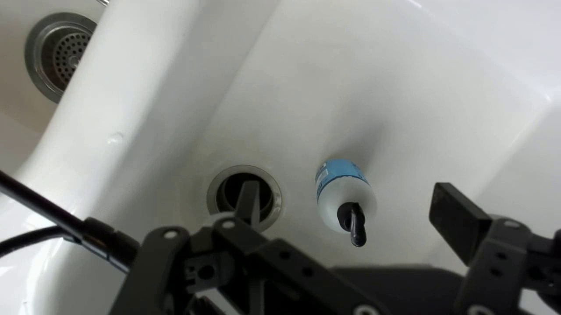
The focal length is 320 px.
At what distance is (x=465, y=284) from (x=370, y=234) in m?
0.435

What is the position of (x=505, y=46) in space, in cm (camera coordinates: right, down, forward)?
(28.8, -14.5, 41.6)

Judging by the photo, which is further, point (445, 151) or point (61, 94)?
point (445, 151)

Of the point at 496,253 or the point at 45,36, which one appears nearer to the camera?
the point at 496,253

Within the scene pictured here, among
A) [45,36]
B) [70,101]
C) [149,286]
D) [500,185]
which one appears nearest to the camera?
[149,286]

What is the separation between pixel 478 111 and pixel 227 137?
35.0cm

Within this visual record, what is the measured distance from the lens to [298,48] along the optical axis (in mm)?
427

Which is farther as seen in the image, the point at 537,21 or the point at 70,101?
the point at 537,21

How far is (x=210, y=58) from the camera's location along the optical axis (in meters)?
0.297

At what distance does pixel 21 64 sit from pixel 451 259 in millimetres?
627

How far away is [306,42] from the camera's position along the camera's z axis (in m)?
0.424

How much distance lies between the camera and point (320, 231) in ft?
1.632

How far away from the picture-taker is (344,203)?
346 mm

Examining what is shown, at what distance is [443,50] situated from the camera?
42.2 centimetres

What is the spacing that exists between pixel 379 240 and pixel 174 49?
0.412 meters

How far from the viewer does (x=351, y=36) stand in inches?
16.56

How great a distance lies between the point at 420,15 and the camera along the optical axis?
0.412 m

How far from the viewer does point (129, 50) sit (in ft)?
0.667

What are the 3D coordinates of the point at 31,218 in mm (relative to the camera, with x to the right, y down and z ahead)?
(-177, 42, 228)

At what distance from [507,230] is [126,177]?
255 millimetres

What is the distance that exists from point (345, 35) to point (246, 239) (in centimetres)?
37.9

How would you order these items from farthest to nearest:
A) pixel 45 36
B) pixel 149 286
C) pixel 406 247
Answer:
pixel 406 247, pixel 45 36, pixel 149 286

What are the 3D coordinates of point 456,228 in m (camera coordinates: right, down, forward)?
(0.074, 0.030, 0.136)
